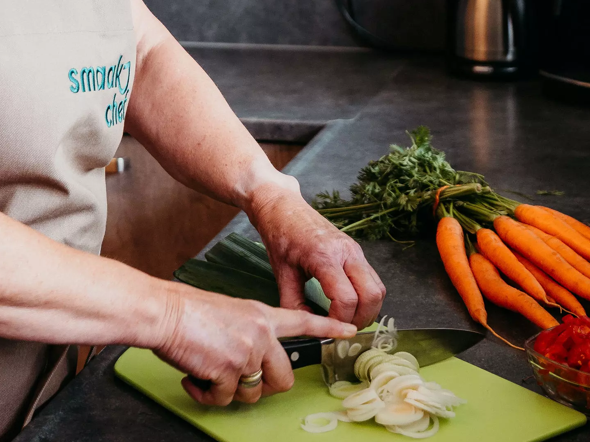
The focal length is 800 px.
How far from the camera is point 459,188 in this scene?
135 cm

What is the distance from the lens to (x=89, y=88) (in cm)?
99

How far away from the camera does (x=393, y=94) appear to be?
2.31m

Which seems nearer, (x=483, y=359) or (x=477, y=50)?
(x=483, y=359)

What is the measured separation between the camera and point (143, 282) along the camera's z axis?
83cm

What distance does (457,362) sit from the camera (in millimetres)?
1010

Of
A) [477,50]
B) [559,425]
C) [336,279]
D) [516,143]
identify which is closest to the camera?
[559,425]

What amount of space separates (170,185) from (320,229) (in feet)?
3.61

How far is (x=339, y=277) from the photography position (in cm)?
104

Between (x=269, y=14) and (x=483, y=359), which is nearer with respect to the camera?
(x=483, y=359)

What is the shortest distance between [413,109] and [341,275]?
119cm

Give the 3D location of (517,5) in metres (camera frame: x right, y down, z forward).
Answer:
(0.61, -0.59, 2.20)

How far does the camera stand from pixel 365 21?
2776 millimetres

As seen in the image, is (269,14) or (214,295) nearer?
(214,295)

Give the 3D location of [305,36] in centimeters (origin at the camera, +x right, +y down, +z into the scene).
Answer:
(4, -65, 286)

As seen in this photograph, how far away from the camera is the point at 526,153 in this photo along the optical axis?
1776mm

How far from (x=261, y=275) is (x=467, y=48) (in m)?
1.43

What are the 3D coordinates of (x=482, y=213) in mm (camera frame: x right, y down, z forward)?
(314, -13, 1345)

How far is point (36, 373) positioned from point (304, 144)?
1179 millimetres

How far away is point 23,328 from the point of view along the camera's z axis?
0.78 m

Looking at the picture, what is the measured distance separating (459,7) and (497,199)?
3.51ft

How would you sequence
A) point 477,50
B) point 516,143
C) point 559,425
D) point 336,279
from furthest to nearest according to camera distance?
point 477,50
point 516,143
point 336,279
point 559,425

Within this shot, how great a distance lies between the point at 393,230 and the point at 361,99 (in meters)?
0.91
